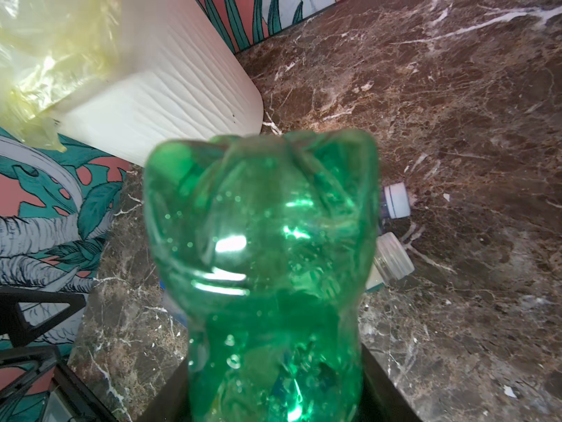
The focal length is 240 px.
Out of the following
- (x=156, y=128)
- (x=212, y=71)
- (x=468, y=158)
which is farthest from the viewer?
(x=212, y=71)

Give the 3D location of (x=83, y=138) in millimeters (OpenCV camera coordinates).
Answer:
(-238, -82, 282)

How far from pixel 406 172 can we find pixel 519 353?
0.175 m

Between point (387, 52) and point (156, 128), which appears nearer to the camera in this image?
point (156, 128)

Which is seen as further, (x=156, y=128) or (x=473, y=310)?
(x=156, y=128)

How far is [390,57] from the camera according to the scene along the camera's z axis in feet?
1.066

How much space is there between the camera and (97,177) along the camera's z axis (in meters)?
0.657

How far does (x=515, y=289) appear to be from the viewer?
199mm

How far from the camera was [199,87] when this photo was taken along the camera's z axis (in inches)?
11.90

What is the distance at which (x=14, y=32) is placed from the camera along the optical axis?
0.182 metres

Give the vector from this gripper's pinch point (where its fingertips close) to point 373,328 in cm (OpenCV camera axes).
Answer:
(9.8, 6.1, 15.1)

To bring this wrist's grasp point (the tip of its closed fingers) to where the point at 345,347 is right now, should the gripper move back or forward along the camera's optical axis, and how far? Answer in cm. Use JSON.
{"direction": "back", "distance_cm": 3.0}

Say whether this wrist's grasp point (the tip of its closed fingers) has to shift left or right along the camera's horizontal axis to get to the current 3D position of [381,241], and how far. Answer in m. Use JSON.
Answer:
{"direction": "right", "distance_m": 0.097}

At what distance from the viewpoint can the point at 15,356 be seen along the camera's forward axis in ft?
0.604

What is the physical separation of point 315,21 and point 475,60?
0.875ft

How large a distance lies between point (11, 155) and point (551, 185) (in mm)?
893

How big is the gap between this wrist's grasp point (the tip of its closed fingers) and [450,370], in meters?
0.202

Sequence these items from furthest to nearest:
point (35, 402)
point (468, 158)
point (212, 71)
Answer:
point (35, 402) → point (212, 71) → point (468, 158)

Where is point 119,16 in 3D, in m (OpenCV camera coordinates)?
(-0.143, -0.161, 0.212)

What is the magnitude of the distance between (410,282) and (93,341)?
652mm

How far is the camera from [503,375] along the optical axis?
18.7 centimetres

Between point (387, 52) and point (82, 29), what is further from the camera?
point (387, 52)

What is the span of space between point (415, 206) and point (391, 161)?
0.060 meters

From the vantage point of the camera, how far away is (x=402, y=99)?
11.75 inches

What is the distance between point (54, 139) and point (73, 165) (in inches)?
17.80

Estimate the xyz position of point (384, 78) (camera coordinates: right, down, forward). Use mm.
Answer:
(136, -163, 320)

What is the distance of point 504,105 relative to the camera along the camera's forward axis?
0.242 m
